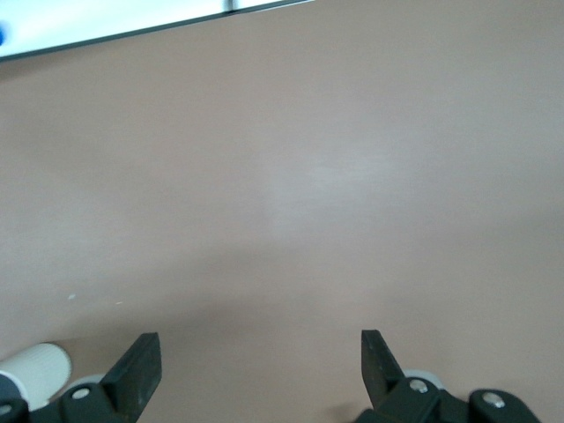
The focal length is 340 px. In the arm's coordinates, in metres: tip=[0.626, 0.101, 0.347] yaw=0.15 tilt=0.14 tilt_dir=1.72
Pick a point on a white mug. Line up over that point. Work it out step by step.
White mug: pixel (36, 370)
Where the gripper would land: (275, 258)
Gap right in the image ≈ -0.312 m
Gap up in the image ≈ -0.134 m
Image right, in the arm's axes = (cos(yaw), sin(yaw)) = (cos(0.15), sin(0.15)) = (0.989, 0.149)
Image up, in the arm's axes = (-sin(yaw), cos(yaw)) = (-0.149, 0.989)
Move = gap right × image right + gap up × image up = -0.312 × (0.989, 0.149) + (-0.134) × (-0.149, 0.989) = (-0.289, -0.179) m
New position = tip + move = (0.626, 0.101) + (-0.289, -0.179) = (0.337, -0.078) m
Length of the move = √((-0.289)² + (-0.179)²) = 0.340 m
Lined up before moving (within 0.02 m)? 0.340 ≥ 0.02, so no
